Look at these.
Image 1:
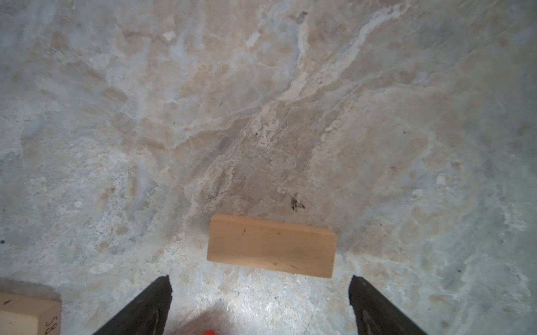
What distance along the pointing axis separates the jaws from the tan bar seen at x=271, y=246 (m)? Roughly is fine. 0.02m
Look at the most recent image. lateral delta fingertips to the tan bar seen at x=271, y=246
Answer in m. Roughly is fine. 0.01m right
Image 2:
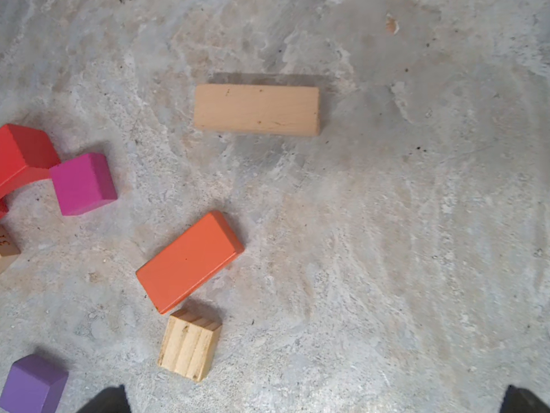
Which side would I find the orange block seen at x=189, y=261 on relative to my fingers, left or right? left
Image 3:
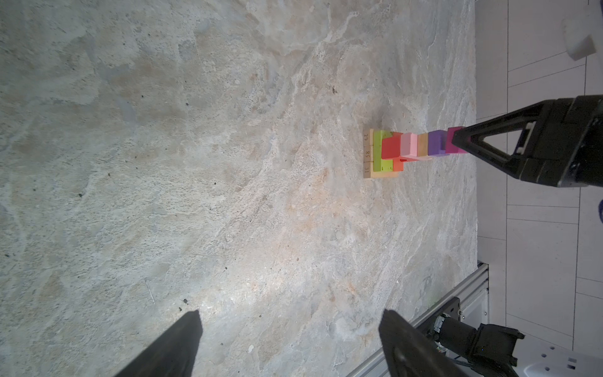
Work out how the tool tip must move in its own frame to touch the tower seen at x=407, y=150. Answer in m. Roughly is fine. 0.17m right / 0.01m up / 0.23m forward
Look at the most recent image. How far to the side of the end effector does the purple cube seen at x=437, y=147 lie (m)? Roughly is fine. 0.20m right
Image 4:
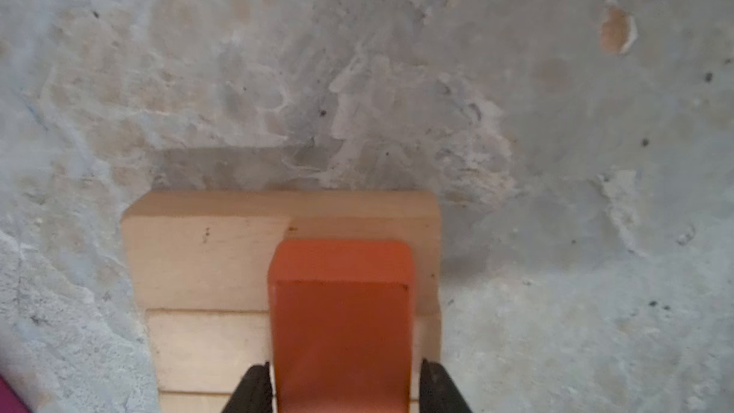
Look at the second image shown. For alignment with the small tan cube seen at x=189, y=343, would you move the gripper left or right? left
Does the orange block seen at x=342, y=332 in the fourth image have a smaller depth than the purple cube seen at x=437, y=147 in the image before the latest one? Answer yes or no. yes
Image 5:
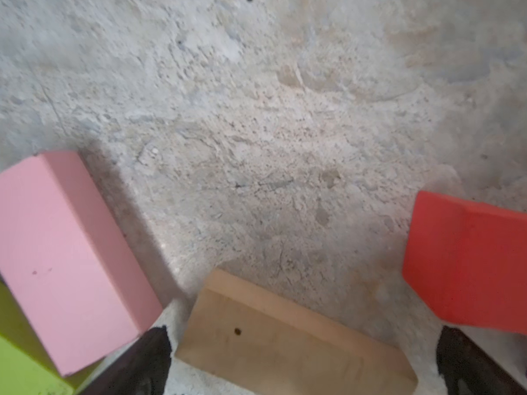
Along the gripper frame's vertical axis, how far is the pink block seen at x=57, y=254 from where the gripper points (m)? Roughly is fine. 0.03m up
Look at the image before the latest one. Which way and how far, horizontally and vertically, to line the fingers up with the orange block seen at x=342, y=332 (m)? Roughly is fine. 0.00m right / 0.02m up
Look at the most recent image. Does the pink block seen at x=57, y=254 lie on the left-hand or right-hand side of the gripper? left
